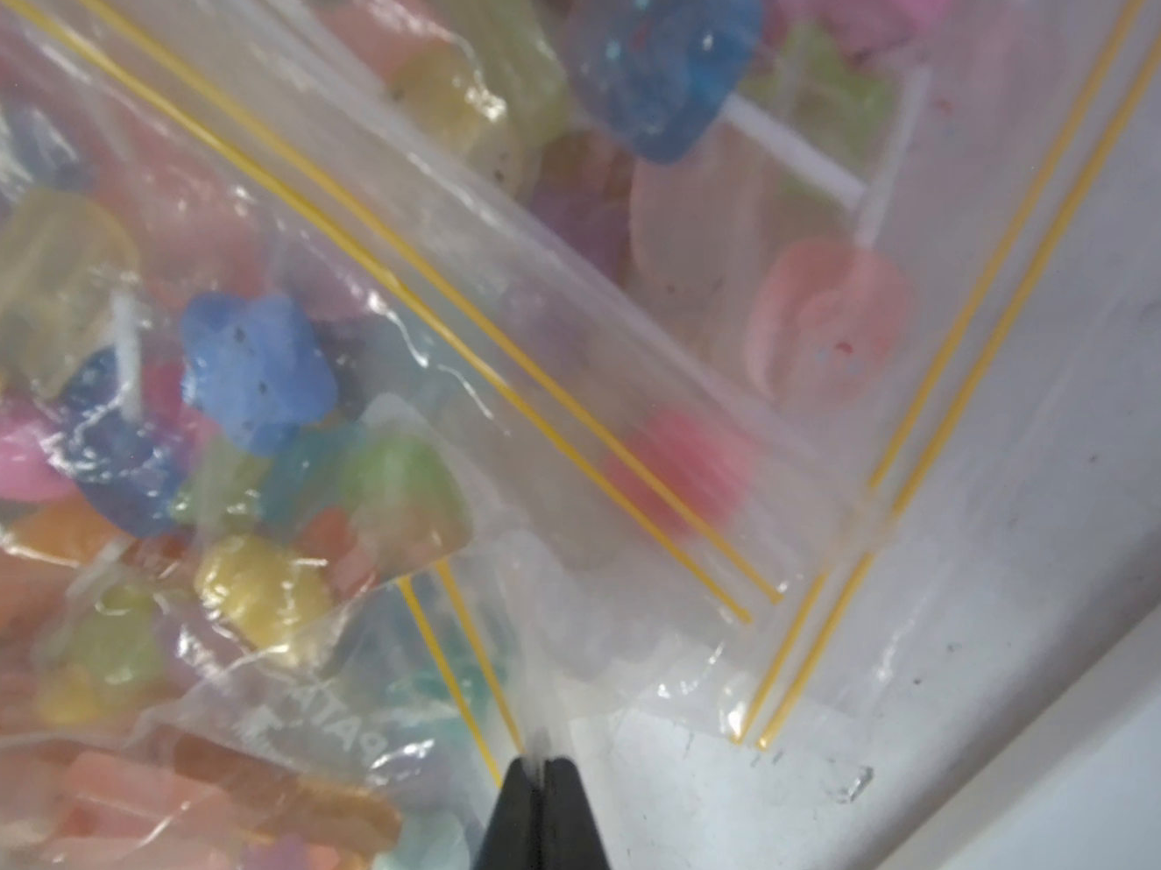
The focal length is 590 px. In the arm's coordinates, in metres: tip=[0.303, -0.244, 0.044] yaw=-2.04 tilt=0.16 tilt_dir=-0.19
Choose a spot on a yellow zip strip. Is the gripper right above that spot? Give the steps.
Yellow zip strip: pixel (1038, 266)
Where the gripper would land: (557, 685)
Offset right in the image ≈ 0.071 m
Offset up in the image ≈ 0.075 m
Image right, in the arm's axes = (cos(yaw), sin(yaw)) = (cos(-2.04), sin(-2.04)) = (-0.452, -0.892)
Image up, in the arm's axes = (-sin(yaw), cos(yaw)) = (0.892, -0.452)
Move = offset right · image right + offset up · image up = 0.071 · (-0.452, -0.892) + 0.075 · (0.892, -0.452) = (0.035, -0.097) m
New position = tip + move = (0.303, -0.244) + (0.035, -0.097) = (0.338, -0.341) m
Distance to move = √(0.035² + (-0.097)²) = 0.103 m
Lined up (within 0.02 m)? 0.103 ≥ 0.02, so no
